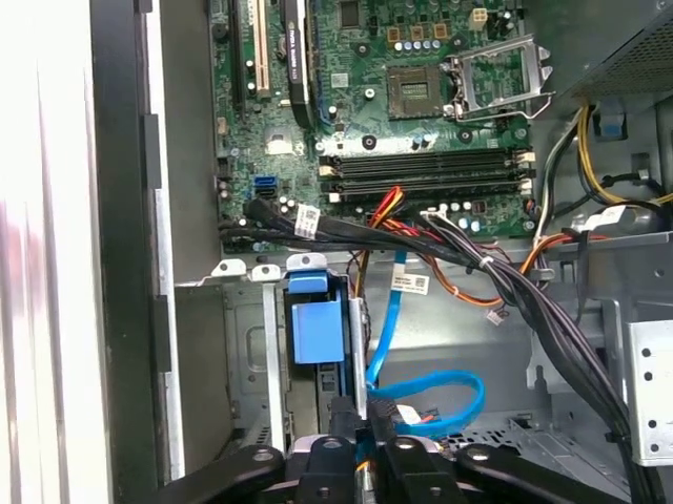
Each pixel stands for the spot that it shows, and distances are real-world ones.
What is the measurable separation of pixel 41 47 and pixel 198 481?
41.2 cm

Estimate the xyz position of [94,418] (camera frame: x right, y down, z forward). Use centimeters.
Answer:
(-20.0, 13.5, 34.4)

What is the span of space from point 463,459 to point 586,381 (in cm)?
14.0

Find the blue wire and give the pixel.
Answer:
(429, 428)

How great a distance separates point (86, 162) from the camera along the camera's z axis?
0.352 m

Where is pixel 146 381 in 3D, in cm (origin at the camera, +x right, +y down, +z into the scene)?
(-7.5, 5.0, 16.7)

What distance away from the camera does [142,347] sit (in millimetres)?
167

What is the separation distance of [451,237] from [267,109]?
0.176m

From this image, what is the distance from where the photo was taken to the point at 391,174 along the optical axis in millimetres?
315

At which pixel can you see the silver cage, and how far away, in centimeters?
[247, 357], 33.7 centimeters

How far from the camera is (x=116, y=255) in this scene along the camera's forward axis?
0.168m

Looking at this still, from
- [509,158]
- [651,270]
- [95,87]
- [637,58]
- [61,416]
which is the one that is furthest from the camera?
[61,416]

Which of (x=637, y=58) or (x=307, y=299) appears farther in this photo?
(x=637, y=58)

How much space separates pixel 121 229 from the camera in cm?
16.8

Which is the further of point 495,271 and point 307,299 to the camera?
point 495,271

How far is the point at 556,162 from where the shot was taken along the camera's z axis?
12.47 inches

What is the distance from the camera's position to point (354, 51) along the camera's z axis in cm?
33.0

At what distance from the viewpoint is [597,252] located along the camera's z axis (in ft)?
0.798

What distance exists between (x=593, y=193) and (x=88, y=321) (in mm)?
407
